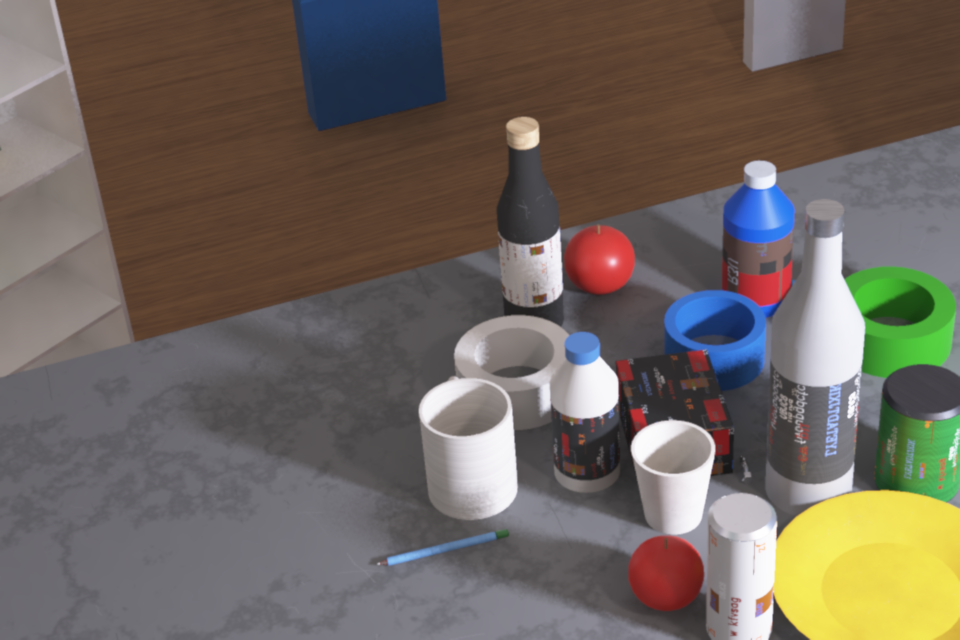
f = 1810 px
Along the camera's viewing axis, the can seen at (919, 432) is 1.5 m out.
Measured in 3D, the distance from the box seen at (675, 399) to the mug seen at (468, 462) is 0.2 m.
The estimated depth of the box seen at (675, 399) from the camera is 1.6 m.
